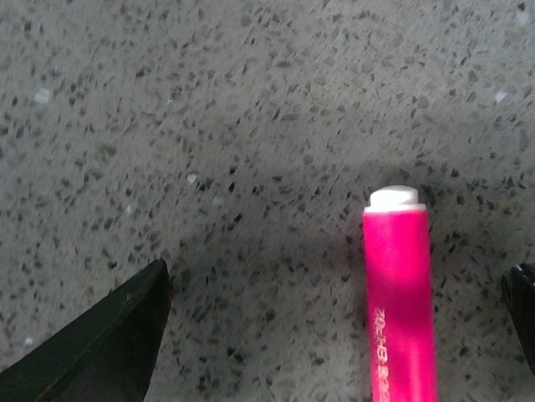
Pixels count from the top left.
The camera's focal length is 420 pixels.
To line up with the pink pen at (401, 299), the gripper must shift right.
